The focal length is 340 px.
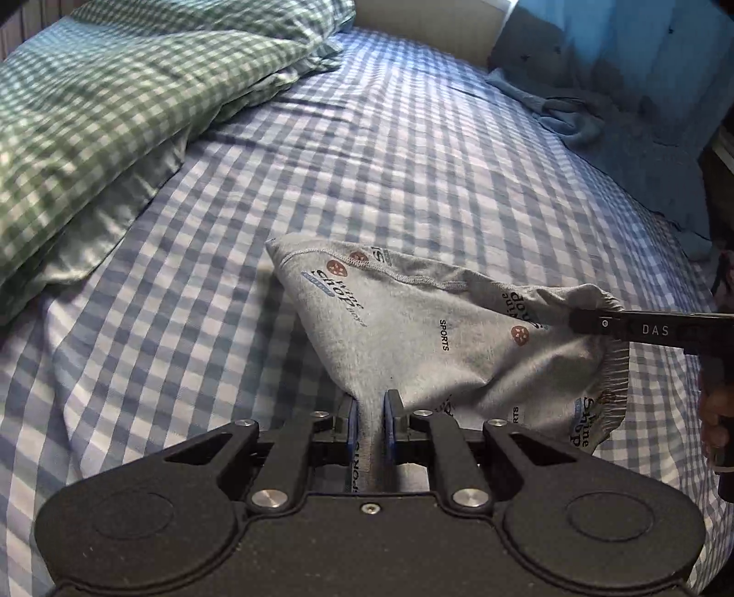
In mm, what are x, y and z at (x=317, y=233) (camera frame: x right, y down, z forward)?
(-55, -85, 340)

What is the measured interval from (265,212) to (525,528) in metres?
0.350

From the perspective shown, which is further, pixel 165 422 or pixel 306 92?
pixel 306 92

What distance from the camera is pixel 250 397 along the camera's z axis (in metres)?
0.244

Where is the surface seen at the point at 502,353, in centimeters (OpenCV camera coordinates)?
(8.2, 2.3, 20.6)

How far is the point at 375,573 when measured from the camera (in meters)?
0.042

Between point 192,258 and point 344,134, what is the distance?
28.7cm

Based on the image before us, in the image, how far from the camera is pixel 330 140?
42.5 cm

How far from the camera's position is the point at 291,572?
0.042m

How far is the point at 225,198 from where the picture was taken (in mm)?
329

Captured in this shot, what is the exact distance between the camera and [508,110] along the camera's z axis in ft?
2.320

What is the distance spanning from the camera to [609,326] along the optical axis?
0.191 m

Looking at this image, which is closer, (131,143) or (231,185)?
(131,143)

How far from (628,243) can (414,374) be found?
0.670 metres

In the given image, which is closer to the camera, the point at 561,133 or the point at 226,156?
the point at 226,156

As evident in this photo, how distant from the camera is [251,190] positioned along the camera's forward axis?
13.57 inches

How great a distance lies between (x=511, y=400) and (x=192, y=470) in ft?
0.625

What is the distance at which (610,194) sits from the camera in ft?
2.164

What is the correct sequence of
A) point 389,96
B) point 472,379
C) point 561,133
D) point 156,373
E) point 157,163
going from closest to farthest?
point 472,379
point 156,373
point 157,163
point 389,96
point 561,133

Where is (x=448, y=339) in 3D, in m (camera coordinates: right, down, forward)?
(0.046, 0.013, 0.201)

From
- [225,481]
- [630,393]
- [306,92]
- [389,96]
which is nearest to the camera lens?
[225,481]

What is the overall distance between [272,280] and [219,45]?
13.61 inches

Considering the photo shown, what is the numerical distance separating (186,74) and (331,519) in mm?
440
